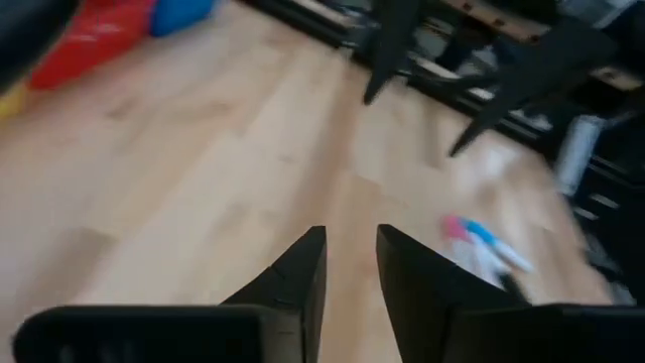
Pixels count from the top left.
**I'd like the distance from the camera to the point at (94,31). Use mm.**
approx. 282 mm

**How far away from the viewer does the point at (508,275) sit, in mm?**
approx. 334 mm

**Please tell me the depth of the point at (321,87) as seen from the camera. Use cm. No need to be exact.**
approx. 46 cm

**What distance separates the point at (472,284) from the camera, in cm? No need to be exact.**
approx. 7 cm

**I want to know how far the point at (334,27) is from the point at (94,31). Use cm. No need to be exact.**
approx. 41 cm

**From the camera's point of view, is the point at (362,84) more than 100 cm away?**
no

